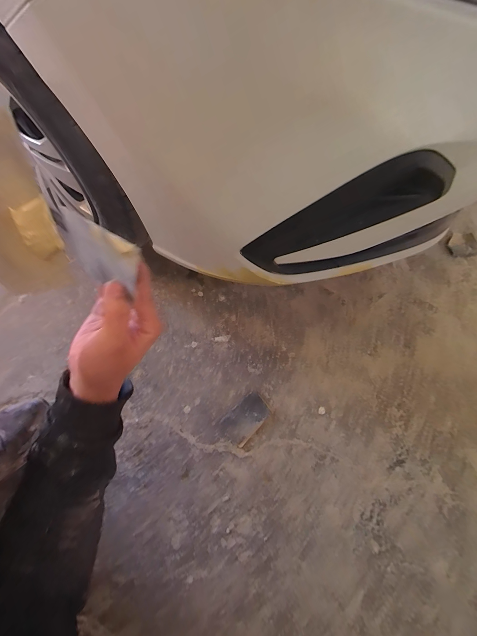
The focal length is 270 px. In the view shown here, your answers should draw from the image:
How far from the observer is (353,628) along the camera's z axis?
562mm

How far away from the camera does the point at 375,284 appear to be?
84.5 centimetres

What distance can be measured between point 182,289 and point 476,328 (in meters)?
0.85

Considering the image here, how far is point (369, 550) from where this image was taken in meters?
0.61

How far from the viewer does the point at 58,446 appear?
0.901ft

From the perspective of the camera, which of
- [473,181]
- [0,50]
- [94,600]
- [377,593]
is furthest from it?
[377,593]

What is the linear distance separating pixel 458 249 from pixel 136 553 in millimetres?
1222

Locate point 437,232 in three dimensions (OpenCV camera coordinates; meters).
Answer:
(0.407, -0.181, 0.563)

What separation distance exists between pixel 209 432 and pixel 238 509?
0.525 ft

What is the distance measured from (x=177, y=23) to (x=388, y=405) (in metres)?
0.82

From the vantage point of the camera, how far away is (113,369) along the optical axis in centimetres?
26.8

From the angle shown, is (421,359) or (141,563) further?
(421,359)

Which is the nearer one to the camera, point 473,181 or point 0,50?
point 0,50

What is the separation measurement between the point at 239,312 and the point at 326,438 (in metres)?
0.38

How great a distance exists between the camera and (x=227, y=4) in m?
0.20

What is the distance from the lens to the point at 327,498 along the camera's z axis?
2.087ft

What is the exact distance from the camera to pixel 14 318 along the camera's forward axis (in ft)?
2.17

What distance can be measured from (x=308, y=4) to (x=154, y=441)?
0.72 metres

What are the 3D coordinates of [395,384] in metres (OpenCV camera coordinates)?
(0.405, 0.168, 0.741)

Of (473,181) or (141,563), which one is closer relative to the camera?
(473,181)

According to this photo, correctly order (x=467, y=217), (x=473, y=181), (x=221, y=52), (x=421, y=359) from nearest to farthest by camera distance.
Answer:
(x=221, y=52)
(x=473, y=181)
(x=421, y=359)
(x=467, y=217)

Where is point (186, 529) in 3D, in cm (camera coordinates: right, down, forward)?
(-10.9, 42.6, 57.7)

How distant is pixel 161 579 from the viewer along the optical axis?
21.74 inches
